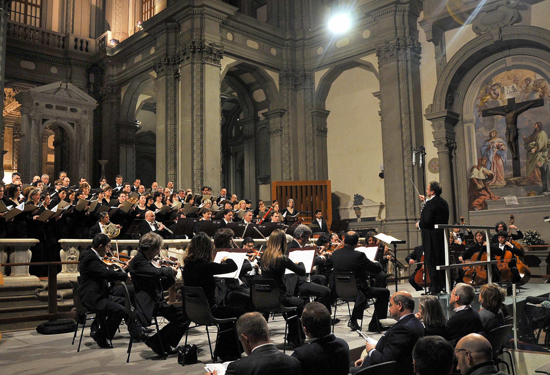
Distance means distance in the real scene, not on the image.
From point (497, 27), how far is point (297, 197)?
8.16 metres

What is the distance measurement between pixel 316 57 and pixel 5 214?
13593 millimetres

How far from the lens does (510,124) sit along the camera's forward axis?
14.5 metres

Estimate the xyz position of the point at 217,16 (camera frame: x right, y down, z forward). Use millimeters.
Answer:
(-1945, -5792, 16419)

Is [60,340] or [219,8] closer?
[60,340]

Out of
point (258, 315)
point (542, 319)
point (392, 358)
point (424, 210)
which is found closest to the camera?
point (258, 315)

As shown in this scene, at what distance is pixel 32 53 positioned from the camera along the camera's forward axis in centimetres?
1932

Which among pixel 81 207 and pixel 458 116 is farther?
pixel 458 116

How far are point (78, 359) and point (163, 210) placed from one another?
540cm

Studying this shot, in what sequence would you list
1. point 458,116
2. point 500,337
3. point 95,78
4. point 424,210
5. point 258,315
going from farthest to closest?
point 95,78
point 458,116
point 424,210
point 500,337
point 258,315

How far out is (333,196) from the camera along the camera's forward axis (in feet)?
60.5

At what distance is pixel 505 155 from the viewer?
14.5 metres

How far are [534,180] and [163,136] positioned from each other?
1171 cm

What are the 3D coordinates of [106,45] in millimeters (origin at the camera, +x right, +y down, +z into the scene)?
(-7203, -6092, 20687)

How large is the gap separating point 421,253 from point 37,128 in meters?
14.0

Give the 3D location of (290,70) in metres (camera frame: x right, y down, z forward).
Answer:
(0.61, -4.57, 18.98)

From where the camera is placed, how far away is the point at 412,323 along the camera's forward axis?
12.6ft

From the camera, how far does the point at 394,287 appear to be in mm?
11171

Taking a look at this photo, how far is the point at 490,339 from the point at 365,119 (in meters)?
14.3

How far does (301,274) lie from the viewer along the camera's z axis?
5776 mm

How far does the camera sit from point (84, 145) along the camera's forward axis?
18.6 m

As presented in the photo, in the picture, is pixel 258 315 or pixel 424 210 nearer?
pixel 258 315

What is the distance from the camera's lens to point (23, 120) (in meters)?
17.0
